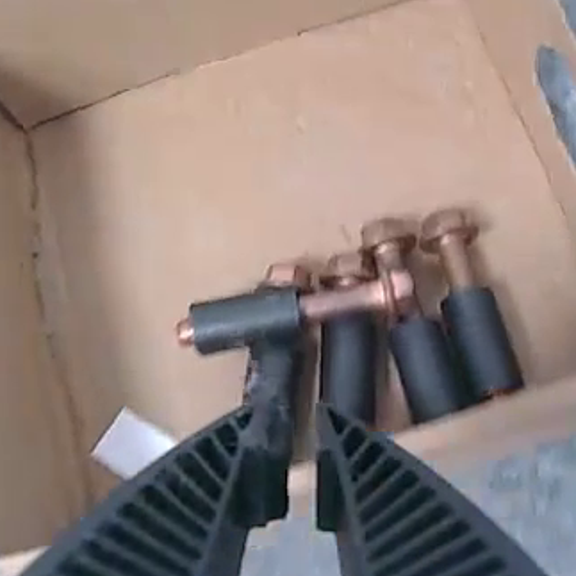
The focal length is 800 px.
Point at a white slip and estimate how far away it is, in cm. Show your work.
Pixel: (129, 439)
Edges: (114, 472), (151, 423)
Apparent span = √((151 - 114)² + (472 - 423)²) = 61 px
Real span ≈ 1.9 cm
Distance = focal length × real span / apparent span = 800 × 1.9 / 61 = 24.9 cm
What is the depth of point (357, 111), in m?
0.306
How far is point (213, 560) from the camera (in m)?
0.097
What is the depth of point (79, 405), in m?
0.276
